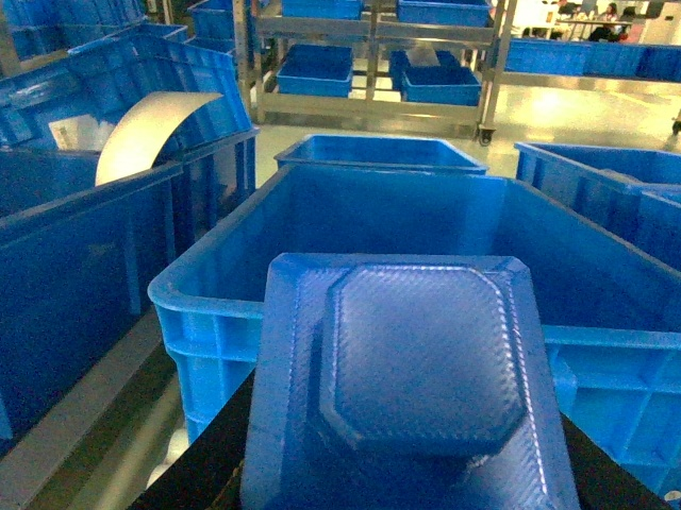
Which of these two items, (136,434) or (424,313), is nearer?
(424,313)

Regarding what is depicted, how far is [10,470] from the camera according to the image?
11.34 inches

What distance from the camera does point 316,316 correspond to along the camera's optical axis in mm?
67

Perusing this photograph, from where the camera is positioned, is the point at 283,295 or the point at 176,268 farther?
the point at 176,268

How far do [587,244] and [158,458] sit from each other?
0.415 metres

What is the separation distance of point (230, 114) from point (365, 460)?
35.31 inches

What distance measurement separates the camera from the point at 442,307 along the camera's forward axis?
0.067 metres

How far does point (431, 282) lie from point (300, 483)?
3.5cm

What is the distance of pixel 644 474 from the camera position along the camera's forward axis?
0.239 meters

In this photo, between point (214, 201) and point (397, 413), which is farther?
point (214, 201)

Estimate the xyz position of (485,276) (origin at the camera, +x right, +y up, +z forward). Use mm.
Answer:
(22, -2, 70)

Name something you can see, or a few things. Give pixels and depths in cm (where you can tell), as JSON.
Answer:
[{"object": "curved white sheet", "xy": [150, 128], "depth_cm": 53.1}, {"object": "large blue container", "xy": [203, 292]}]

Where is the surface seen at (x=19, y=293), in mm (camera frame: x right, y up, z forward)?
(-245, -21, 315)

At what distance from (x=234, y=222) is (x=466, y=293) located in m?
0.287

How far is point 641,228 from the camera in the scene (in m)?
0.552

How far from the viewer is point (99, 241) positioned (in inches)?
16.30

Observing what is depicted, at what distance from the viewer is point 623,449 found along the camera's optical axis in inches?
8.86

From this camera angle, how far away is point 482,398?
0.202 ft
